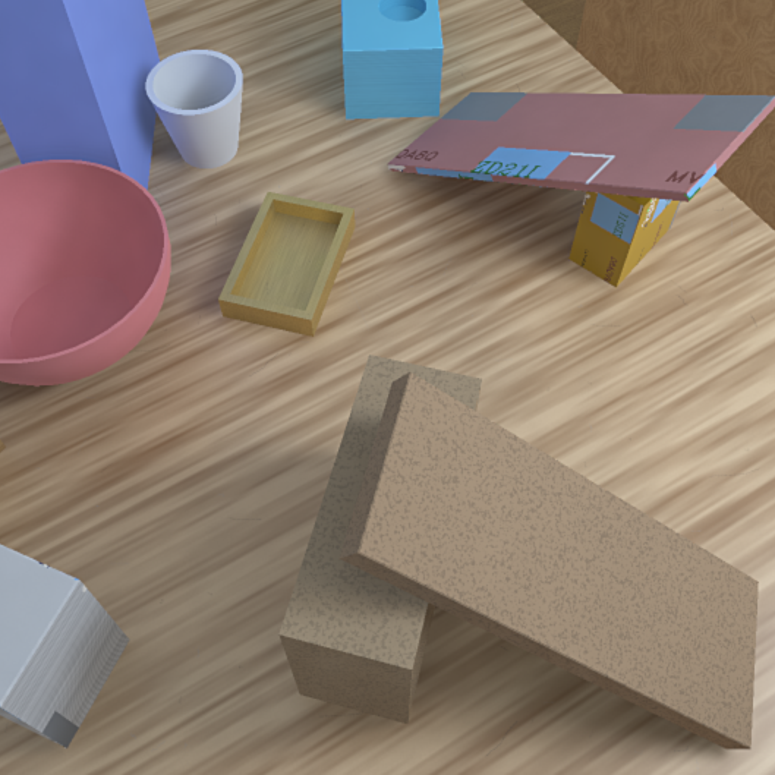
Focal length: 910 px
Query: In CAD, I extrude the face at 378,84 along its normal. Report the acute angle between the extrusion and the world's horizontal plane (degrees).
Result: 0
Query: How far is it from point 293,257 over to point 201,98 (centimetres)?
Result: 12.4
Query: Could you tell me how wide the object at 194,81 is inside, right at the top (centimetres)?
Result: 4.7
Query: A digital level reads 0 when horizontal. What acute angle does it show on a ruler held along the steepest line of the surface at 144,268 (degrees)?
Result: 53
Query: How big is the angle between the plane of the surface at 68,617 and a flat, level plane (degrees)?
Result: 90
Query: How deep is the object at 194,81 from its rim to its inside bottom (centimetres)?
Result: 4.8
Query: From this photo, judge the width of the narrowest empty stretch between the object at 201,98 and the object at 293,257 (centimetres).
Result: 4.4
